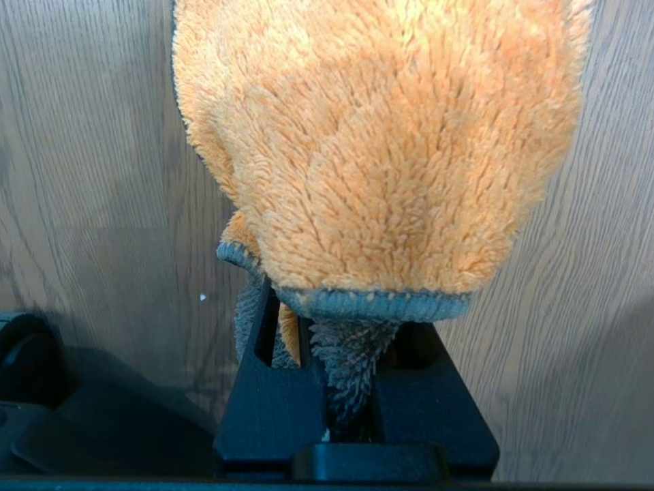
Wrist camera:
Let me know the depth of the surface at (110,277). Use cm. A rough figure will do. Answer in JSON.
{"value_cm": 48}
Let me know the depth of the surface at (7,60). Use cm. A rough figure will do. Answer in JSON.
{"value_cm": 39}
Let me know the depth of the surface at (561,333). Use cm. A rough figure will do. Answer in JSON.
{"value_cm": 53}
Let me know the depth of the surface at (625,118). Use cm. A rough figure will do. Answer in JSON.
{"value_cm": 44}
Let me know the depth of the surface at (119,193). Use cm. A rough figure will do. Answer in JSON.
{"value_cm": 44}
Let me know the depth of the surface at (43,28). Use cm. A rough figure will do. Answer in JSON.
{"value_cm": 38}
